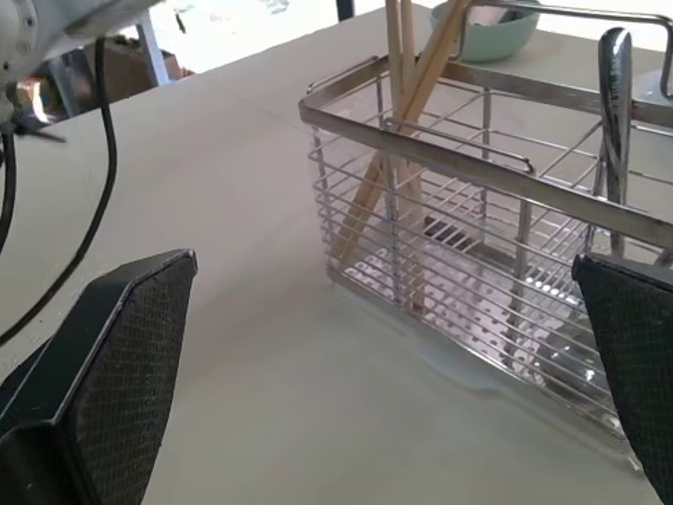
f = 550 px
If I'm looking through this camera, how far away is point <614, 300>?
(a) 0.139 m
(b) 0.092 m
b
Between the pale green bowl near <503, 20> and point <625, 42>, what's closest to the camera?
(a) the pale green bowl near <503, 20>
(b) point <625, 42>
b
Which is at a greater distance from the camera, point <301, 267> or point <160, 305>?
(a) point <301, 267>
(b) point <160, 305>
a
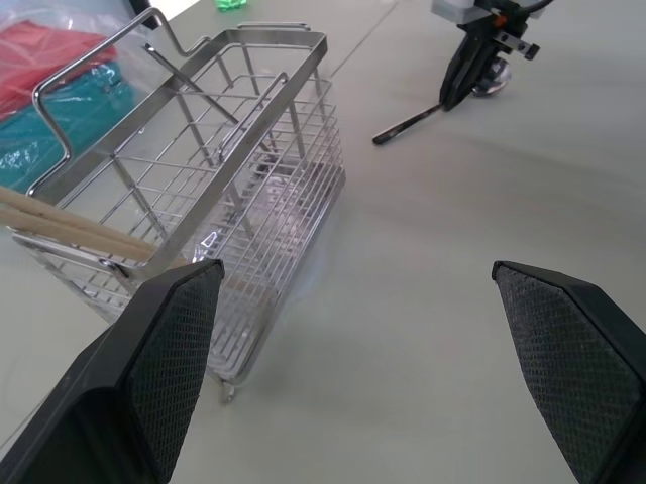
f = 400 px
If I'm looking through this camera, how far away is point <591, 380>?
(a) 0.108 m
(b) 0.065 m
b
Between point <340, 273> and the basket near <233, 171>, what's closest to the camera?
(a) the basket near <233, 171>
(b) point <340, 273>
a
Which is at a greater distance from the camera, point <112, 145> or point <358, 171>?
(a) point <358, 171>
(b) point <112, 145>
a
